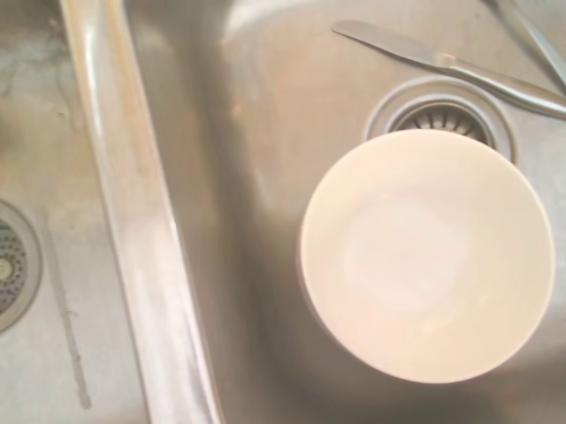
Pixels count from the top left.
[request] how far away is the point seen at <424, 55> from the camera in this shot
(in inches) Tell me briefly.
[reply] 15.6 inches or so.
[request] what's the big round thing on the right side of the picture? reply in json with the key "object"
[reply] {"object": "bowl"}
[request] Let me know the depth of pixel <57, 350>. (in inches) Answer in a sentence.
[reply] It's roughly 15.2 inches from the lens.
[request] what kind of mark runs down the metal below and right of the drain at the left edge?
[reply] a thin dark streak
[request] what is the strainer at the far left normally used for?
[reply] catching food scraps in the drain
